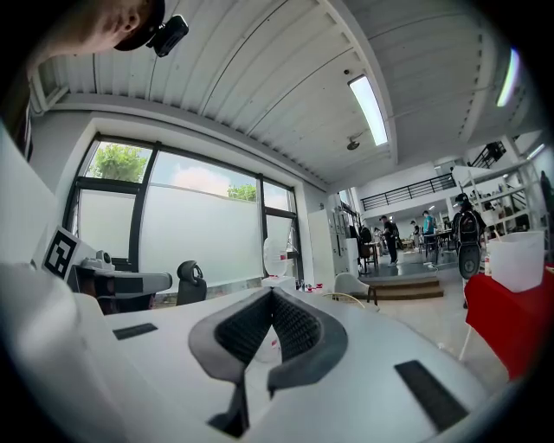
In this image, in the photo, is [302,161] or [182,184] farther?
[302,161]

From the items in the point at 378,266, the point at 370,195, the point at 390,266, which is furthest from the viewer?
the point at 370,195

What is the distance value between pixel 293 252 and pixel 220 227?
4.872ft

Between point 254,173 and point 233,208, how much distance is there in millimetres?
790

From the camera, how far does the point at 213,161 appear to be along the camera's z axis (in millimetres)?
1773

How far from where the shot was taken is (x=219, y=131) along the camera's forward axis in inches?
56.81

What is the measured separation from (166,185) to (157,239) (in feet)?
2.19

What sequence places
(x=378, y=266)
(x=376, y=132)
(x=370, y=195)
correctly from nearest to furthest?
(x=376, y=132) → (x=378, y=266) → (x=370, y=195)

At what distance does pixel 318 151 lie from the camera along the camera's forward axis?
85.85 inches

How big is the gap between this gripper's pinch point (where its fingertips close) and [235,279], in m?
1.87

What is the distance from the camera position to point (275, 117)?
57.75 inches

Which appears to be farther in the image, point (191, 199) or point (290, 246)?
point (290, 246)

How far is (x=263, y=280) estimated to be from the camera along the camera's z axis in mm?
1429

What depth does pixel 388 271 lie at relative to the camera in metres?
2.67

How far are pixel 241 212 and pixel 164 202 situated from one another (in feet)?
3.52

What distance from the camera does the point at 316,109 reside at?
1.34 metres

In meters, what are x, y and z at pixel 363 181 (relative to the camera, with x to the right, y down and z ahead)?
(2.180, -1.020, 2.755)

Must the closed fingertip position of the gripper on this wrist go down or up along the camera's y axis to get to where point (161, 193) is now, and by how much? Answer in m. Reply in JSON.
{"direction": "up", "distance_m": 0.414}

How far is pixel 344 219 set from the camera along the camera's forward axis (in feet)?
9.34

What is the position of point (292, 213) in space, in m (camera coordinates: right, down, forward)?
(0.363, -0.201, 2.693)

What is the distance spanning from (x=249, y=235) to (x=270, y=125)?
1666 mm

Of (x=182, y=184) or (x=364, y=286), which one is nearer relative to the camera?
(x=364, y=286)

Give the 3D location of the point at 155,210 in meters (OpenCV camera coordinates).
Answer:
(-1.389, -0.144, 1.211)

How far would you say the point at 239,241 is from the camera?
1879 mm

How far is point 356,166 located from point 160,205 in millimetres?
3707

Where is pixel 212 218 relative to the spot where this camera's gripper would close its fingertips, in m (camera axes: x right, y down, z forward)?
(-0.835, -0.114, 1.569)

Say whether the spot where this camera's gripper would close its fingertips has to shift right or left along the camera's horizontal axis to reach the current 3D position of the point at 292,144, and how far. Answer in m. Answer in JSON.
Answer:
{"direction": "right", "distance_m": 0.302}
